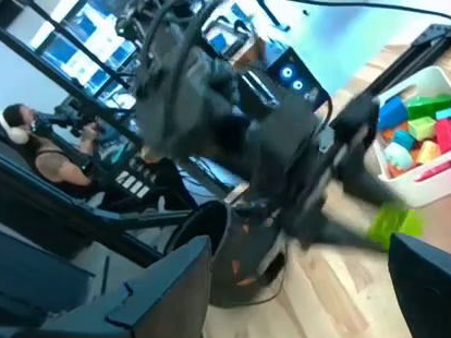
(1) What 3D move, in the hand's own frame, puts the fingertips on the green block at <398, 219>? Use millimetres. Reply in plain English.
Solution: The TCP reaches the green block at <398, 219> after a tool-frame translation of 83 mm to the right, 57 mm down and 149 mm forward.
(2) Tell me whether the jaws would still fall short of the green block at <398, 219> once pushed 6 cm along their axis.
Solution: yes
